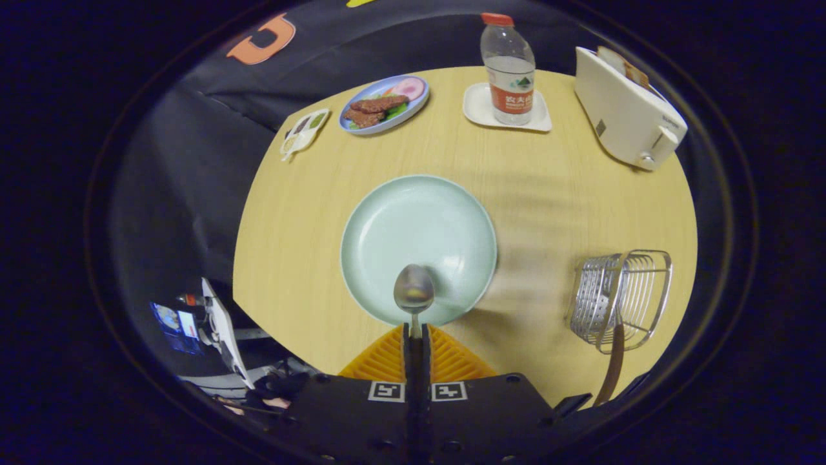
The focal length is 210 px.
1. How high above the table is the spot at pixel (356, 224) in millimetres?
19
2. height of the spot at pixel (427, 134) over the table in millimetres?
0
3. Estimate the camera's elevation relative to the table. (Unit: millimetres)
259
